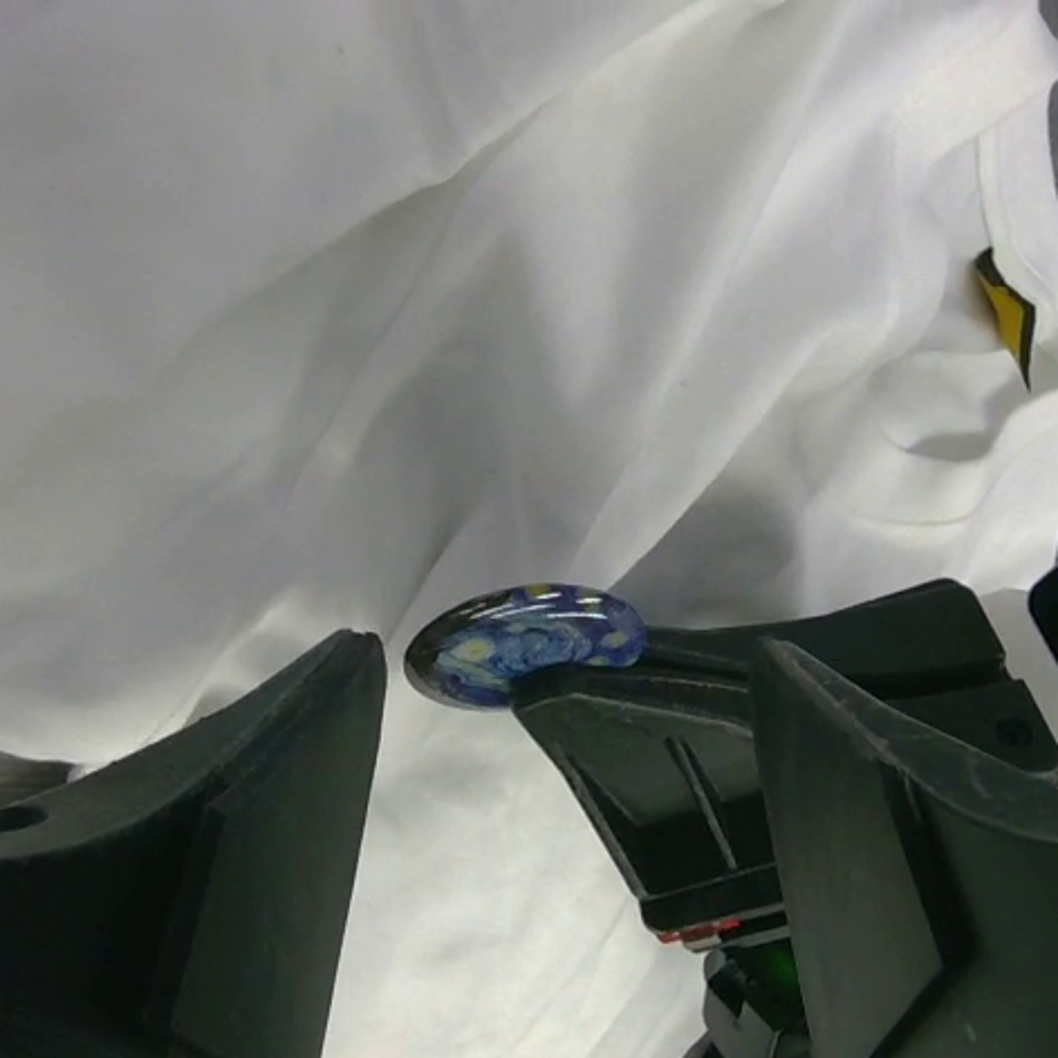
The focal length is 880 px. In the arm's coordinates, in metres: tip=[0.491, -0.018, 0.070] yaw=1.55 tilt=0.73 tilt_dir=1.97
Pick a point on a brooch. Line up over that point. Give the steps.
Brooch: at (527, 635)
Going straight down, the gripper lands at: (537, 627)
Gap right in the picture: about -0.003 m
Gap up in the picture: about 0.000 m
Picture right, in the arm's axes = (cos(yaw), sin(yaw)) = (cos(1.55), sin(1.55)) = (0.021, 1.000)
Picture up, in the arm's axes = (-sin(yaw), cos(yaw)) = (-1.000, 0.021)
Move = gap right * picture right + gap up * picture up = -0.003 * (0.021, 1.000) + 0.000 * (-1.000, 0.021) = (0.000, -0.003) m
Goal = tip + move = (0.491, -0.018) + (0.000, -0.003) = (0.491, -0.021) m
Distance to move = sqrt(0.000^2 + (-0.003)^2) = 0.003 m
Lined up before moving (within 0.02 m)? 0.003 < 0.02, so yes
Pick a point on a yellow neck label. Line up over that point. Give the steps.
Yellow neck label: at (1005, 314)
Going straight down, the gripper lands at: (537, 627)
Gap right in the picture: about 0.220 m
Gap up in the picture: about -0.002 m
Picture right, in the arm's axes = (cos(yaw), sin(yaw)) = (cos(1.55), sin(1.55)) = (0.021, 1.000)
Picture up, in the arm's axes = (-sin(yaw), cos(yaw)) = (-1.000, 0.021)
Move = gap right * picture right + gap up * picture up = 0.220 * (0.021, 1.000) + (-0.002) * (-1.000, 0.021) = (0.007, 0.220) m
Goal = tip + move = (0.491, -0.018) + (0.007, 0.220) = (0.498, 0.202) m
Distance to move = sqrt(0.007^2 + 0.220^2) = 0.220 m
Lined up before moving (within 0.02 m)? 0.220 >= 0.02, so no
